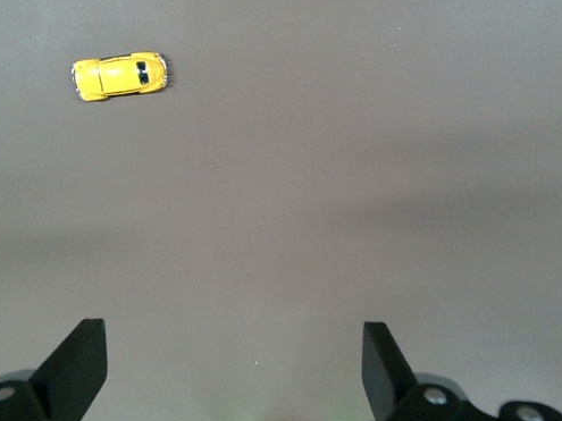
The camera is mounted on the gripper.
What distance lies between the car and the tips of the gripper? -> roughly 39.7 cm
